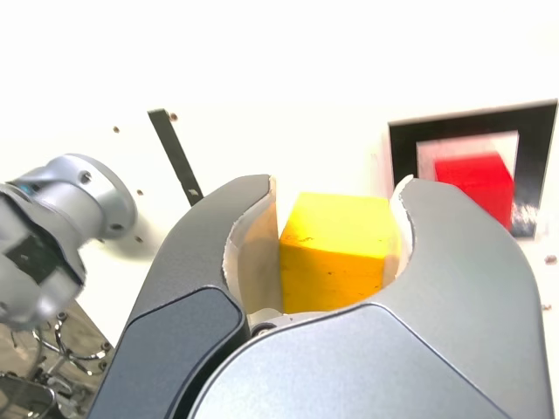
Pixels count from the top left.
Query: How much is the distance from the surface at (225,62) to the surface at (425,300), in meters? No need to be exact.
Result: About 0.23 meters.
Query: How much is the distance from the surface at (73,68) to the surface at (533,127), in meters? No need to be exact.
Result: About 0.34 meters.
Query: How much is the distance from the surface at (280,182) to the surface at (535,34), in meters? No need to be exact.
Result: About 0.19 meters.
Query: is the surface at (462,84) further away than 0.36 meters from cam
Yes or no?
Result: no
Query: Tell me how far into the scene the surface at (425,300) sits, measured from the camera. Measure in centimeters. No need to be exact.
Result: It's 6 centimeters away.
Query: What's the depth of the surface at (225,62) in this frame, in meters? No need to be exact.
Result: Approximately 0.24 meters.
